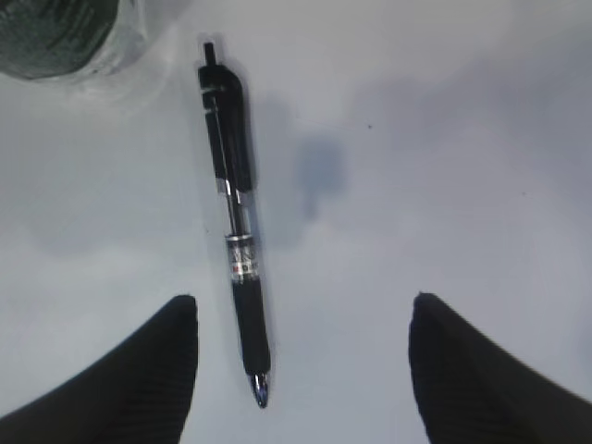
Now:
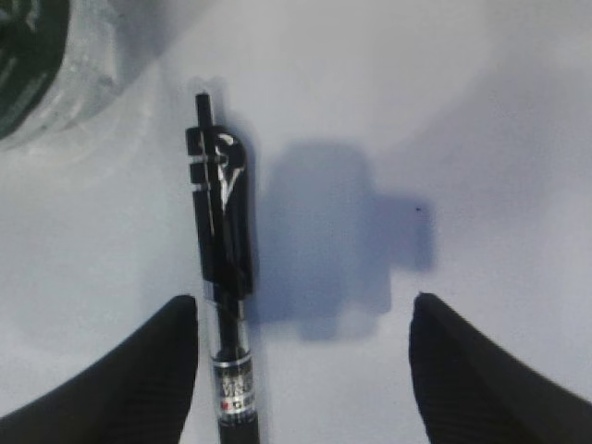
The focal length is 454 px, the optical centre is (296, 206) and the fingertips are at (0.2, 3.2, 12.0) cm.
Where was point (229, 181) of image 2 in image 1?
[231, 105]
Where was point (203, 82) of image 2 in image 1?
[208, 36]
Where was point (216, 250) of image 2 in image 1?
[224, 155]
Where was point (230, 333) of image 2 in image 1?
[237, 214]
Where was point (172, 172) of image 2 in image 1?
[189, 103]
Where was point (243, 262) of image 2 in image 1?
[244, 167]
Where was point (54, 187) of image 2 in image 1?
[103, 116]
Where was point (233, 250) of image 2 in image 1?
[236, 157]
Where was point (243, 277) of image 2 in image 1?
[245, 177]
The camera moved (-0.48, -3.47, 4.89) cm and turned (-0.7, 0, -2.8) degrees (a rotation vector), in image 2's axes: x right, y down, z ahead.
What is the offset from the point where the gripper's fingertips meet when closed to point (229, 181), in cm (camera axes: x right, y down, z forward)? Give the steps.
Same point in image 1: (231, 105)
Lens distortion: small
Corrected for the turn = (231, 105) rotated by (0.7, 0, 2.8) degrees = (236, 96)
Disparity in y = 96 - 181 = -85 px
Pixels from centre = 96 - 206 = -110 px
Depth = (focal length × move down - pixels from centre × move ahead) / disparity = (454 × (-3.47) - (-110) × 4.89) / (-85) = (-1575.38 - (-537.9)) / (-85) = -1037.48 / (-85) = 12.2 cm
Right of the camera = (x - centre x) × depth / focal length = (229 - 296) × 12.2 / 454 = -1.8 cm
Down from the camera = (y - centre y) × depth / focal length = (181 - 206) × 12.2 / 454 = -0.7 cm
From the fingertips = (right, down, depth) - fingertips = (-1.8, -0.7, 12.2) - (0.2, 3.2, 12.0) = (-2.0, -3.9, 0.2) cm
Between the fingers? no
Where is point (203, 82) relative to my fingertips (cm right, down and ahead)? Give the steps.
Same point in image 1: (208, 36)
Lens distortion: small
Corrected for the turn = (208, 36) rotated by (0.7, 0, 2.8) degrees = (216, 26)
Disparity in y = 26 - 82 = -56 px
Pixels from centre = 26 - 206 = -180 px
Depth = (focal length × move down - pixels from centre × move ahead) / disparity = (454 × (-3.47) - (-180) × 4.89) / (-56) = (-1575.38 - (-880.2)) / (-56) = -695.18 / (-56) = 12.4 cm
Right of the camera = (x - centre x) × depth / focal length = (203 - 296) × 12.4 / 454 = -2.5 cm
Down from the camera = (y - centre y) × depth / focal length = (82 - 206) × 12.4 / 454 = -3.4 cm
From the fingertips = (right, down, depth) - fingertips = (-2.5, -3.4, 12.4) - (0.2, 3.2, 12.0) = (-2.7, -6.6, 0.4) cm
Between the fingers? no
